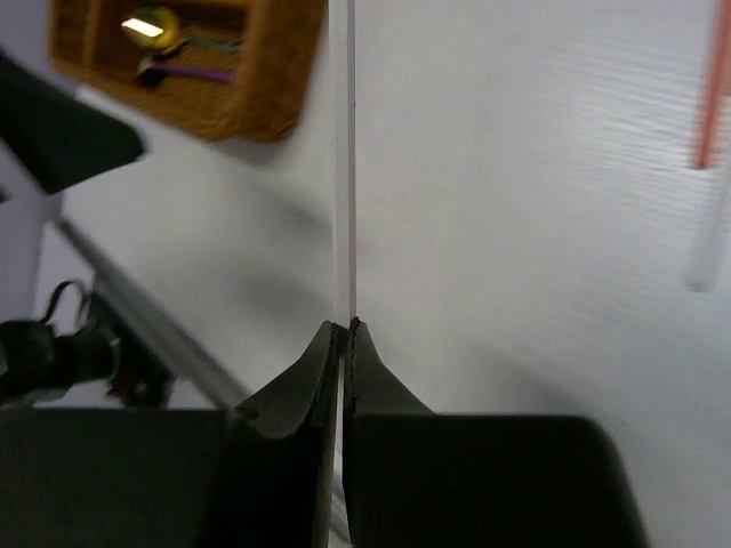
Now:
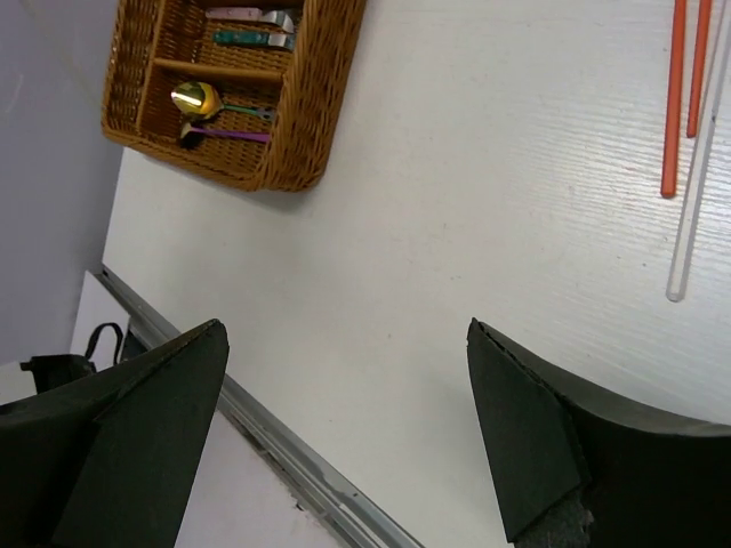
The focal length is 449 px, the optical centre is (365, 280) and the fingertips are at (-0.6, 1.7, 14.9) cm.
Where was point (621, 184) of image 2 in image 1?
[646, 150]
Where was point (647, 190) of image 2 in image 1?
[675, 158]
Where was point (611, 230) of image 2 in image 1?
[631, 203]
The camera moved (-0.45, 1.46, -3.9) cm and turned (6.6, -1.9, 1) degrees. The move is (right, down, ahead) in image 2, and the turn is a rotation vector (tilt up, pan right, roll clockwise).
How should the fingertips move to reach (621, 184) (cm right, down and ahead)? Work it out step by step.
In image 1: (646, 150)
Lens distortion: small
Without the rotation = (646, 150) rotated by (-6.6, 1.9, -1) degrees = (657, 197)
Shift in x = 657 - 621 = 36 px
Pixels from centre = 657 - 365 = 292 px
Depth = (focal length * move right - pixels from centre * move ahead) / shift = (449 * (-0.45) - 292 * (-3.9)) / 36 = (-202.05 - (-1138.8)) / 36 = 936.75 / 36 = 26.0 cm
Right of the camera: about 15.0 cm
Down from the camera: about -5.7 cm
Offset = (right, down, depth) - fingertips = (15.0, -5.7, 26.0) - (-0.6, 1.7, 14.9) = (15.6, -7.4, 11.1) cm
Between the fingers? no
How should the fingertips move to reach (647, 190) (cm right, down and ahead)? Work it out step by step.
In image 1: (675, 158)
Lens distortion: small
Without the rotation = (675, 158) rotated by (-6.6, 1.9, -1) degrees = (688, 204)
Shift in x = 688 - 647 = 41 px
Pixels from centre = 688 - 365 = 323 px
Depth = (focal length * move right - pixels from centre * move ahead) / shift = (449 * (-0.45) - 323 * (-3.9)) / 41 = (-202.05 - (-1259.7)) / 41 = 1057.65 / 41 = 25.8 cm
Right of the camera: about 16.3 cm
Down from the camera: about -5.3 cm
Offset = (right, down, depth) - fingertips = (16.3, -5.3, 25.8) - (-0.6, 1.7, 14.9) = (16.9, -7.0, 10.9) cm
Between the fingers? no
